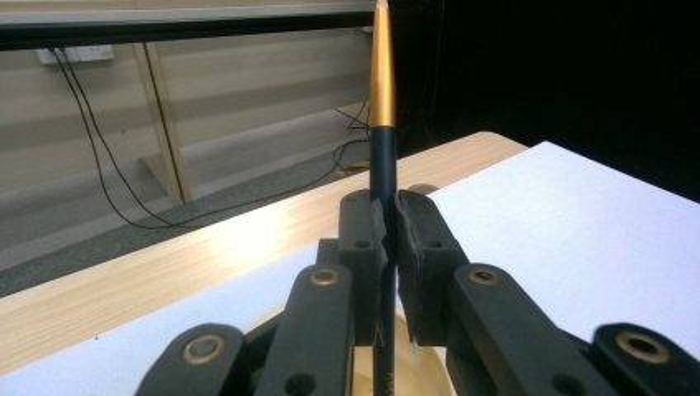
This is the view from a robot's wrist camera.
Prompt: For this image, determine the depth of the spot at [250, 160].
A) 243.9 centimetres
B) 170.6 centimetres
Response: B

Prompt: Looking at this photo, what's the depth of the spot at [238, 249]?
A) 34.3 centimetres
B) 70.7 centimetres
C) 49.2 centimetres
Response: A

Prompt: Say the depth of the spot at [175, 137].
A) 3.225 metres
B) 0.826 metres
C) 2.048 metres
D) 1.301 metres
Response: D

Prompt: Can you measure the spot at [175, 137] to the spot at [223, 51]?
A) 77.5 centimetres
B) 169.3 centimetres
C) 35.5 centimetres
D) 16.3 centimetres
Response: C

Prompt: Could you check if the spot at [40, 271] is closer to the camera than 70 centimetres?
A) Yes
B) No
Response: B

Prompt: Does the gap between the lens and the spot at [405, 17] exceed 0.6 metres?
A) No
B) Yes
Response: B

